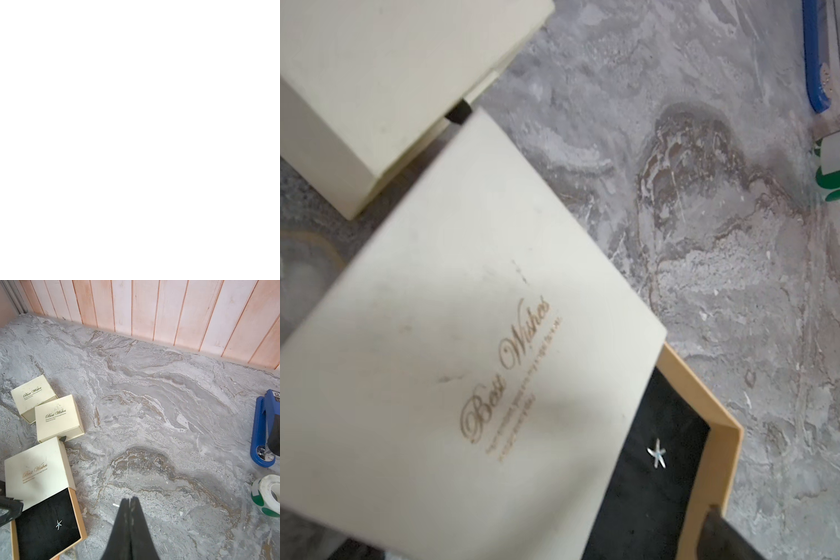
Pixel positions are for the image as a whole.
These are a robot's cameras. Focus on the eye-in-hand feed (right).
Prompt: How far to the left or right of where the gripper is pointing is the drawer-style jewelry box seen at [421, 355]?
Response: Around 2.6cm to the left.

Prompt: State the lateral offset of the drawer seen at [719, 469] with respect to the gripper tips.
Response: For the drawer seen at [719, 469]: 7.7cm to the right.

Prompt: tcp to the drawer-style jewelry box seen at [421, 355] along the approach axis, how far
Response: About 0.6cm.

